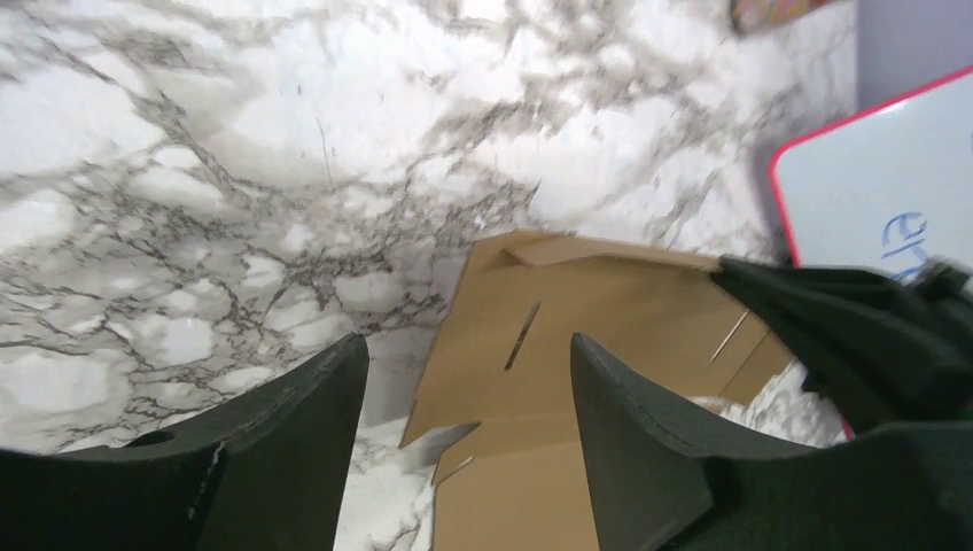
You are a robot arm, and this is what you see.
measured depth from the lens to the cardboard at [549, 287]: 27.1 centimetres.
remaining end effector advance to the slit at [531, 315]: 8.3 centimetres.
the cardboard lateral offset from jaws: 3.9 centimetres to the right.
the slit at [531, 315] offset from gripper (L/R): 3.0 centimetres to the right.
